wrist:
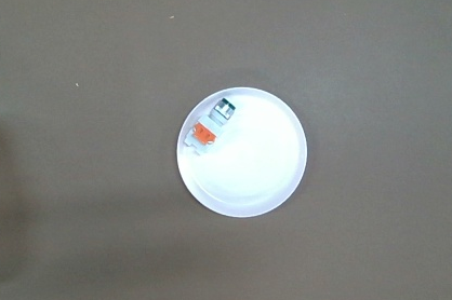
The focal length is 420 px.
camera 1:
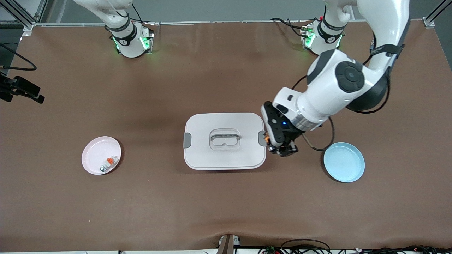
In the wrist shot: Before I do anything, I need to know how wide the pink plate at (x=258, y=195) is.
About 0.187 m

